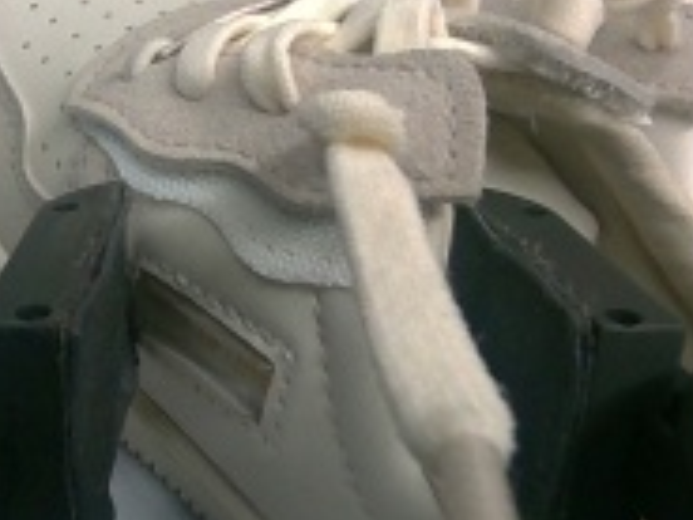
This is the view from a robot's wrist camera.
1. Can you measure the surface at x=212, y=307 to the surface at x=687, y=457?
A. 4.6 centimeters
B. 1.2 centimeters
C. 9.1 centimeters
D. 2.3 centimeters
A.
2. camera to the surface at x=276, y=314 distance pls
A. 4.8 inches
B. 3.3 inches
B.
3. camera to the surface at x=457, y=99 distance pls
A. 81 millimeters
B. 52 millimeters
A.
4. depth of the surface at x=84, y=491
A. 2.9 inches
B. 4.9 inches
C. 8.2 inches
A.
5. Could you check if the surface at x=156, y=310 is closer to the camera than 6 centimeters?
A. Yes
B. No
B.
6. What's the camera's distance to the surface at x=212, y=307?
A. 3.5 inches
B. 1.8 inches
A.
